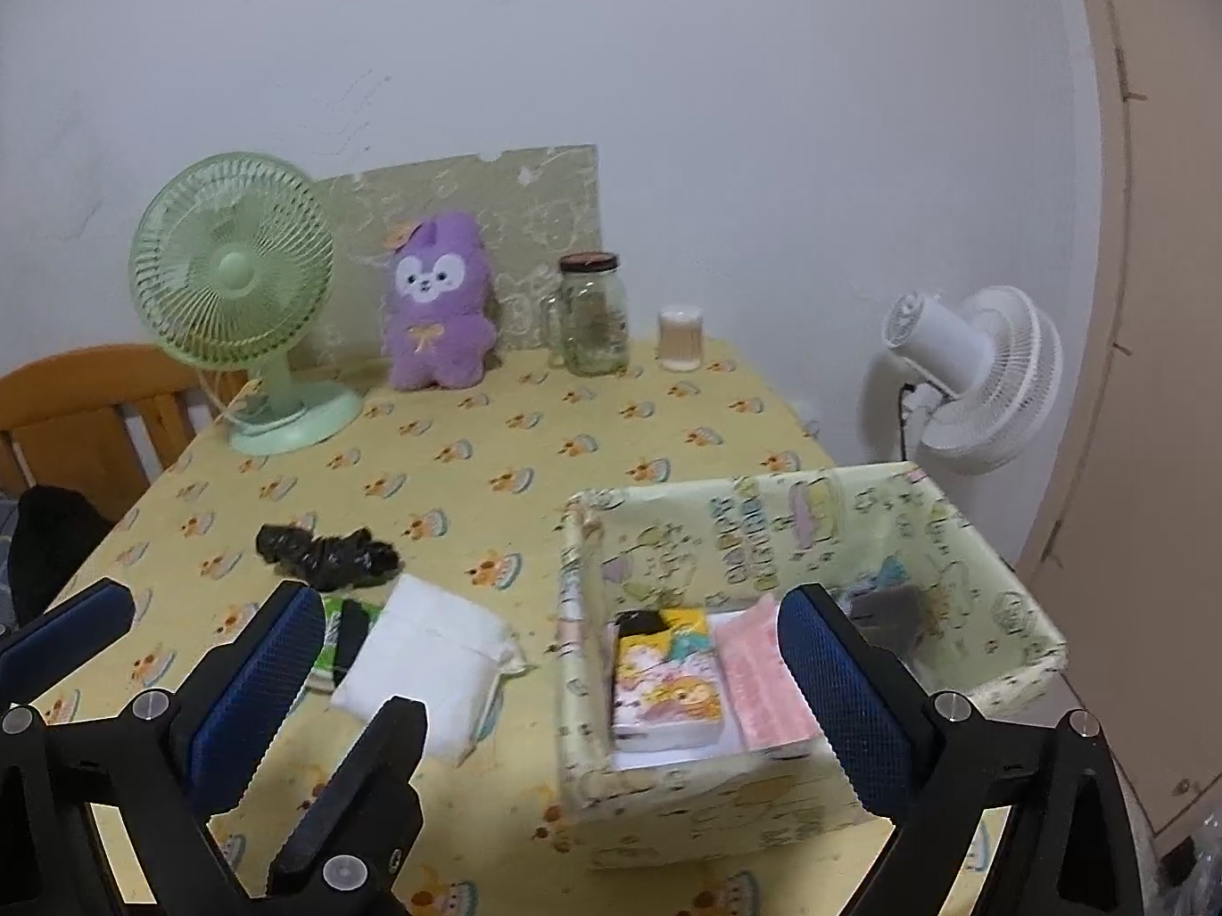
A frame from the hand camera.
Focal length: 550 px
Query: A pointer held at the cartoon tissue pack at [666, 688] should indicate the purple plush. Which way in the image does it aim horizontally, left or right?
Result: Left.
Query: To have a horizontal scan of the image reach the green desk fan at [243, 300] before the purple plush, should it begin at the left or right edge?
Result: Left.
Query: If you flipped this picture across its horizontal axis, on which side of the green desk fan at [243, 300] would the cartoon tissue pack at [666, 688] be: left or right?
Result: Right.
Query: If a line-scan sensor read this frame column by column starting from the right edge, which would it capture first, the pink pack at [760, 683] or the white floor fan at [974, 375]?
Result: The white floor fan.
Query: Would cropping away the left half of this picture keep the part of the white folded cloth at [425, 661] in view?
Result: No.
